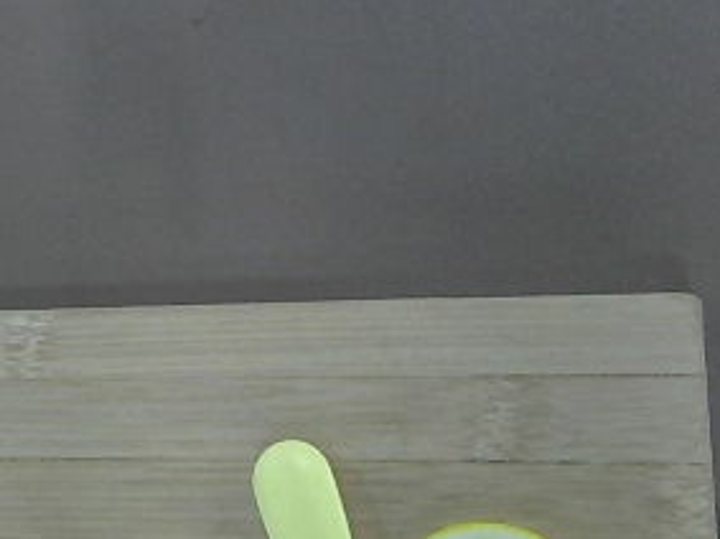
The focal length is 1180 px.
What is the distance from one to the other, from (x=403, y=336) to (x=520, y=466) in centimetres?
4.5

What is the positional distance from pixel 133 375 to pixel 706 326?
0.16 metres

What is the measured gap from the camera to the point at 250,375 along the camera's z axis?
32.6 cm

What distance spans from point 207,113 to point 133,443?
98mm

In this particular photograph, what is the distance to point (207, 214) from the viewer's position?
34.6 cm

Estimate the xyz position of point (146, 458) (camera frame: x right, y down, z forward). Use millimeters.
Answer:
(-60, 53, 331)

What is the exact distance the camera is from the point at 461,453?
0.32 m

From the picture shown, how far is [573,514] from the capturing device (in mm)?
313

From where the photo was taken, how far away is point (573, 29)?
0.33 m

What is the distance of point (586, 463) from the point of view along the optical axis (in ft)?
1.02

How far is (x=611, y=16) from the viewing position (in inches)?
12.90

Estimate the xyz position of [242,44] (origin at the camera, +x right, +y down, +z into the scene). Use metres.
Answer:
(-0.035, -0.067, 0.344)

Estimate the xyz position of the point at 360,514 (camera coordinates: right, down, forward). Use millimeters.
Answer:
(0, 65, 321)

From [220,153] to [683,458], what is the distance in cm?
15.2

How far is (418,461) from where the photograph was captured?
0.32 metres

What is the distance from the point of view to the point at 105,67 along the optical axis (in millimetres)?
351

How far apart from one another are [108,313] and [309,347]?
0.194 ft

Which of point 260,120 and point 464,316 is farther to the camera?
point 260,120

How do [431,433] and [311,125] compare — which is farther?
[311,125]

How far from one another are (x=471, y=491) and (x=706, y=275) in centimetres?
8.6

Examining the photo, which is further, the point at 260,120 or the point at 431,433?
the point at 260,120
